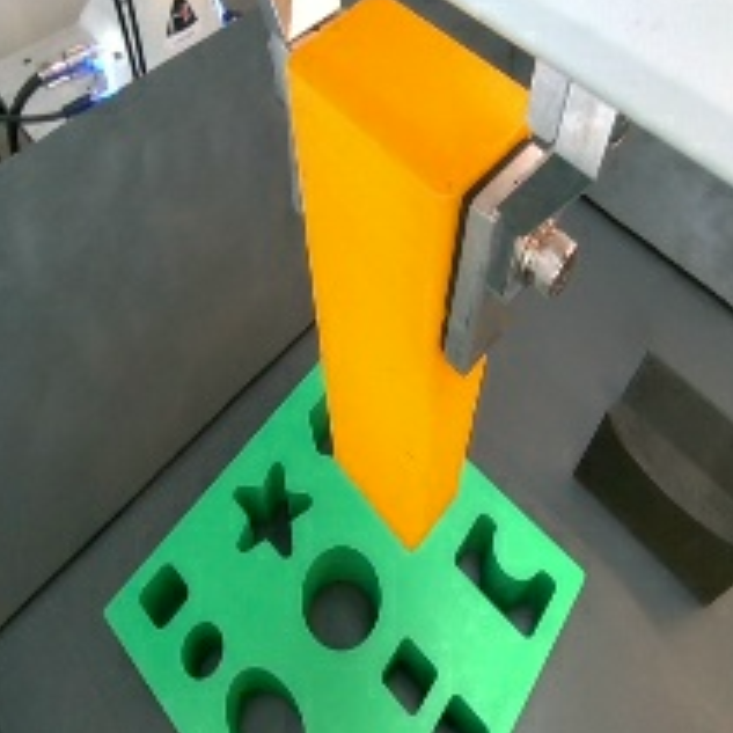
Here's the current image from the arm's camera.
(1) Who's closer to the camera, the surface at (550,310) or the surface at (36,1)?
Solution: the surface at (550,310)
(2) Camera-to-surface at (699,258) range?
Solution: 21.9 inches
(3) What's the distance to the surface at (248,727) from the camera position?
Solution: 14.3 inches
(4) Report the point-to-point distance between the surface at (36,1) and the surface at (699,258).
Solution: 34.4 inches
(5) How far off is the surface at (60,522) from whoever took this picture?
Solution: 16.0 inches
(6) From the camera, how far is the surface at (283,474)?
Solution: 16.2 inches
(7) From the camera's point of view, is the surface at (283,640) more than 26 inches away?
Solution: no
